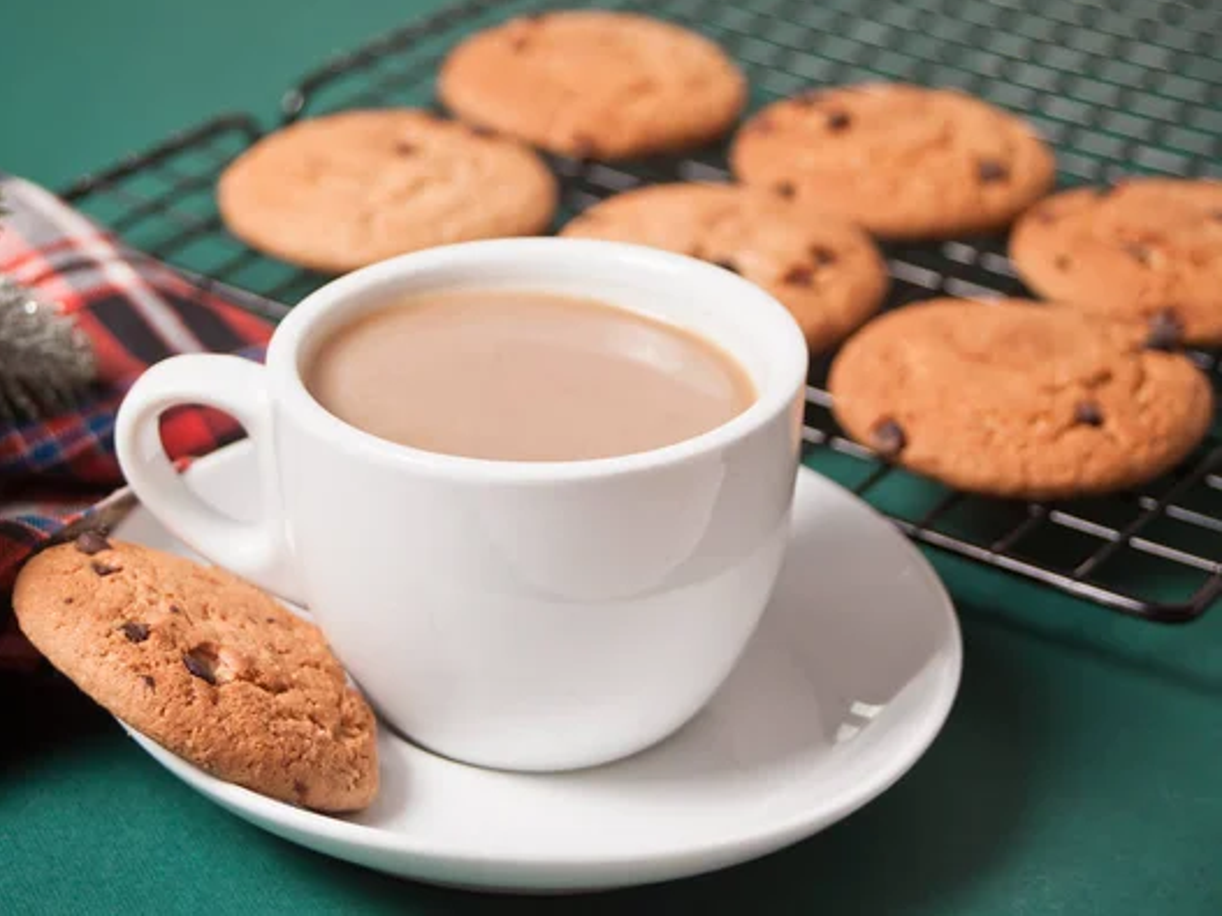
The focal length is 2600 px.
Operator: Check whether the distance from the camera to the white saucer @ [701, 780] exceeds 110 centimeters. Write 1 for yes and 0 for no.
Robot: 0
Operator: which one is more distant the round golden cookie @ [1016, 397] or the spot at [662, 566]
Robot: round golden cookie @ [1016, 397]
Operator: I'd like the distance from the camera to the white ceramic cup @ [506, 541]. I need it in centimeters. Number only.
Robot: 40.4
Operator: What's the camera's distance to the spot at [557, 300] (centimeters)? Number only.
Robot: 45.7
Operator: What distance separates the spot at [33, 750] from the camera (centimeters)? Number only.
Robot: 45.6
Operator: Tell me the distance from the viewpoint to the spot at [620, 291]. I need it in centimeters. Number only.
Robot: 45.7
